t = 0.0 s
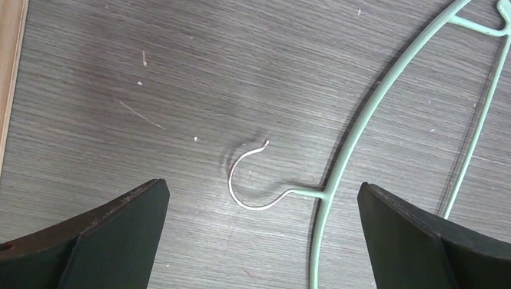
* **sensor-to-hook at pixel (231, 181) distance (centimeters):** 26.1
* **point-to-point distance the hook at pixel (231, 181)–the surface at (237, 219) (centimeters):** 3.2
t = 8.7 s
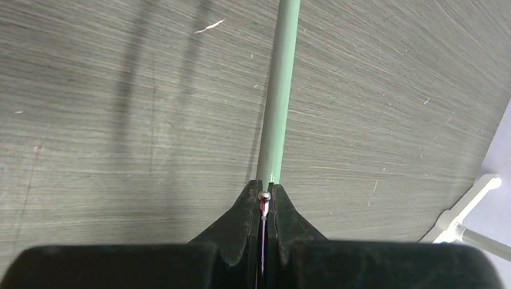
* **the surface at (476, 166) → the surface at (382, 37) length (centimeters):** 46.0
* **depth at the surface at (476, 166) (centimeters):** 64.5
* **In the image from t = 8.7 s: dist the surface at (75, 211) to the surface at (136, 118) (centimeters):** 7.3
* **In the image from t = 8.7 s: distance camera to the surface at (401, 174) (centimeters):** 46.5
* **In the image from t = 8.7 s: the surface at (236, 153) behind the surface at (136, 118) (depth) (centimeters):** 5.9
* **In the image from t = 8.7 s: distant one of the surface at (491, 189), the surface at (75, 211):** surface at (491, 189)
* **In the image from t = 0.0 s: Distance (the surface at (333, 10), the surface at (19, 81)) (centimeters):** 22.5
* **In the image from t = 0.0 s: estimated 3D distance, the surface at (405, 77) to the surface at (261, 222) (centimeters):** 16.3
